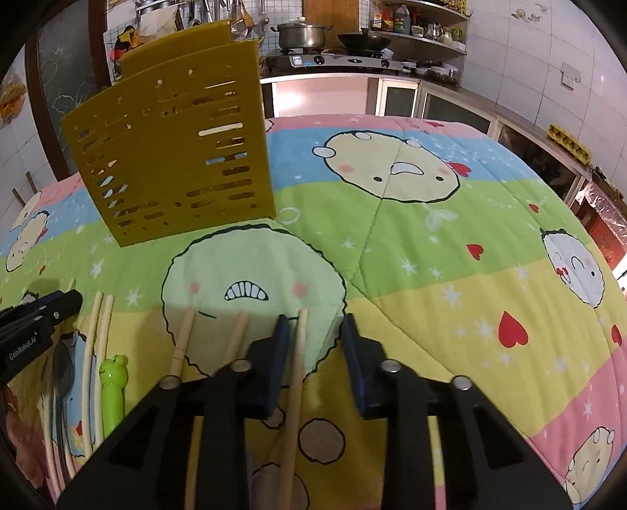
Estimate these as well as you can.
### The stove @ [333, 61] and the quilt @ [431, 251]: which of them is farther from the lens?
The stove

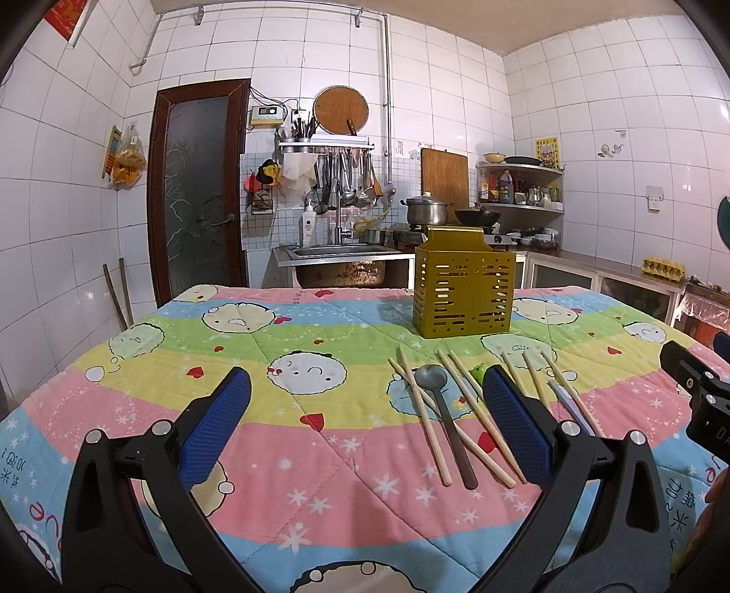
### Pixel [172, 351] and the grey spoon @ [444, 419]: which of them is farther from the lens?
Pixel [172, 351]

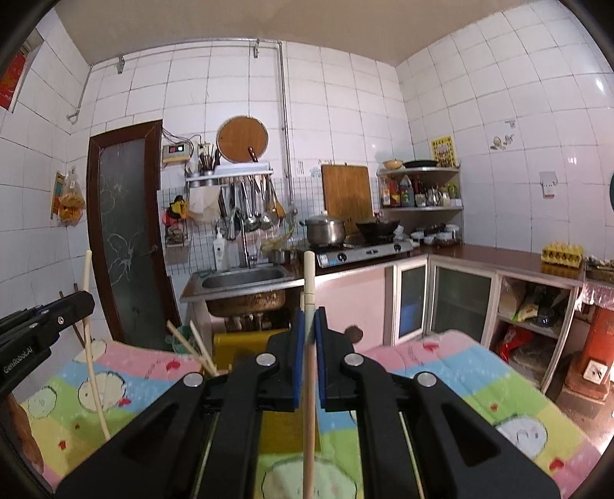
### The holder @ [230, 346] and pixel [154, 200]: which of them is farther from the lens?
Pixel [154, 200]

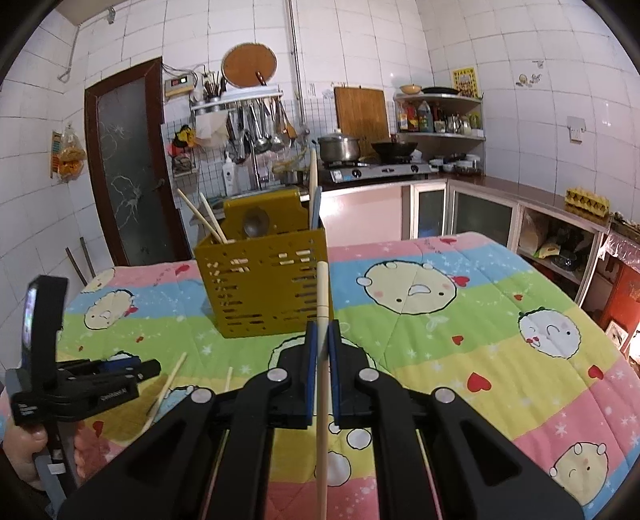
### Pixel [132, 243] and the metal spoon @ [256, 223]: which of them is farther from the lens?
Pixel [132, 243]

